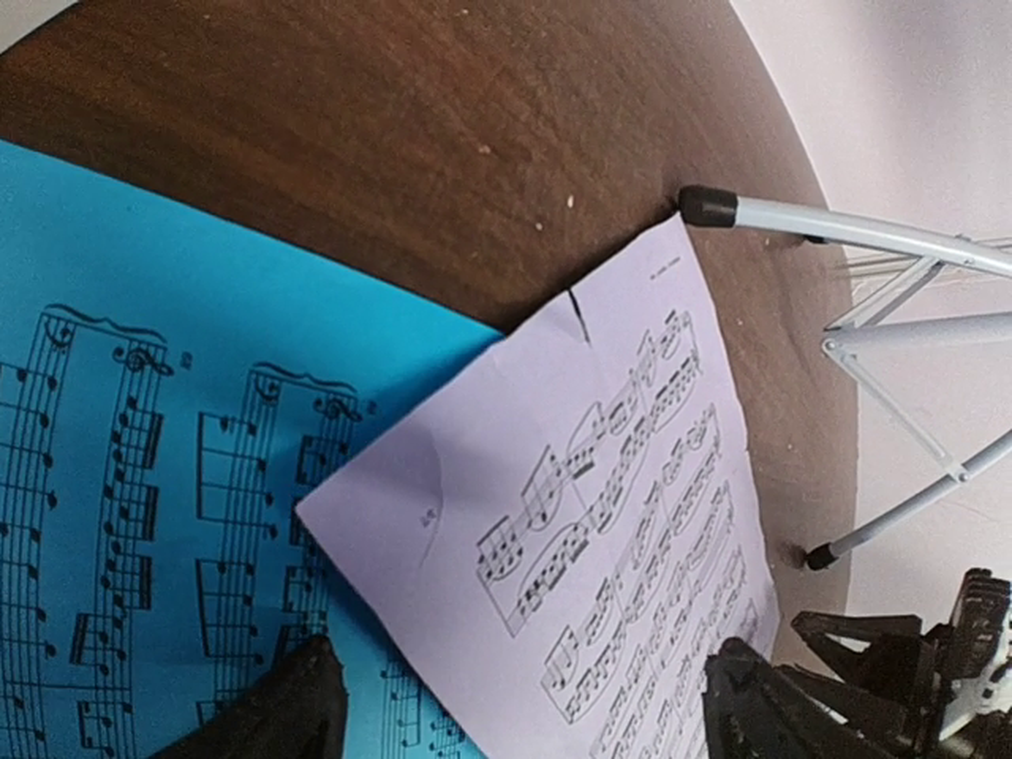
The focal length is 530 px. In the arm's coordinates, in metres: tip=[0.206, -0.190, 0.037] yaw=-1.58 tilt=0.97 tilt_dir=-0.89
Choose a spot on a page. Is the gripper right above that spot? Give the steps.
Page: at (549, 536)
Going straight down, the gripper lands at: (435, 639)
Offset right in the picture ≈ 0.041 m
Offset up in the picture ≈ 0.020 m
Picture right, in the arm's axes = (cos(yaw), sin(yaw)) = (cos(-1.58), sin(-1.58)) = (-0.009, -1.000)
Picture up, in the arm's axes = (-sin(yaw), cos(yaw)) = (1.000, -0.009)
Move = offset right · picture right + offset up · picture up = 0.041 · (-0.009, -1.000) + 0.020 · (1.000, -0.009) = (0.020, -0.041) m
Goal = tip + move = (0.206, -0.190) + (0.020, -0.041) = (0.226, -0.231) m
Length of the move = √(0.020² + (-0.041)²) = 0.046 m
Lined up (within 0.02 m)? 0.046 ≥ 0.02, so no
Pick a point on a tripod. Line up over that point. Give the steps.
Tripod: at (704, 206)
Going straight down, the gripper lands at: (435, 639)
Offset right in the picture ≈ 0.133 m
Offset up in the picture ≈ 0.152 m
Picture right, in the arm's axes = (cos(yaw), sin(yaw)) = (cos(-1.58), sin(-1.58)) = (-0.009, -1.000)
Picture up, in the arm's axes = (-sin(yaw), cos(yaw)) = (1.000, -0.009)
Move = offset right · picture right + offset up · picture up = 0.133 · (-0.009, -1.000) + 0.152 · (1.000, -0.009) = (0.151, -0.134) m
Goal = tip + move = (0.206, -0.190) + (0.151, -0.134) = (0.357, -0.324) m
Length of the move = √(0.151² + (-0.134)²) = 0.202 m
Lined up before the move (within 0.02 m)? 0.202 ≥ 0.02, so no
